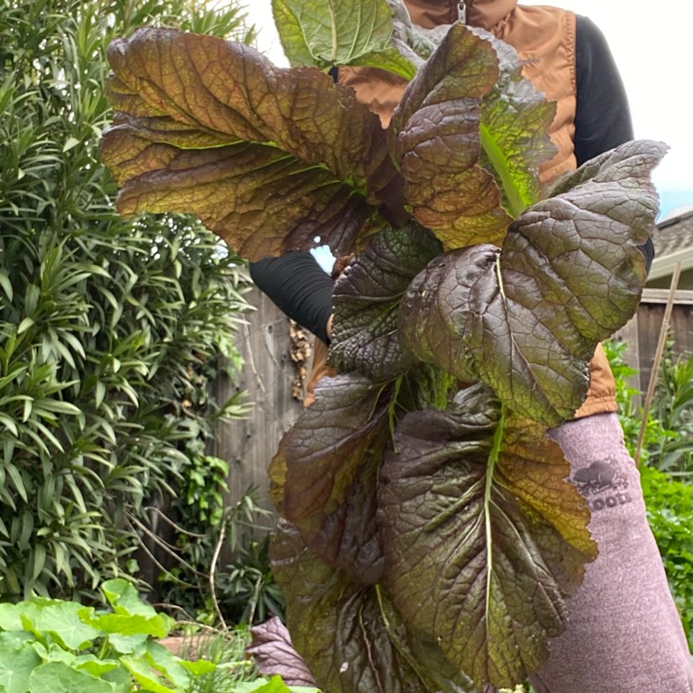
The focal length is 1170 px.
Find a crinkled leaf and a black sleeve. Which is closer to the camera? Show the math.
Crinkled leaf: at (240, 142), depth ≈ 117.4 cm
Black sleeve: at (601, 103), depth ≈ 181.9 cm
Compare the depths: 117.4 < 181.9
Closer: crinkled leaf
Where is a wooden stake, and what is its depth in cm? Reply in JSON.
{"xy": [658, 360], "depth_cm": 292.5}
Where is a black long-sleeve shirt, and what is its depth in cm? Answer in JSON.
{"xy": [589, 140], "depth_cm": 181.0}
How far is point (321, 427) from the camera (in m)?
1.158
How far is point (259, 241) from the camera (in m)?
1.212
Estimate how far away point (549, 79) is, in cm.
175.3
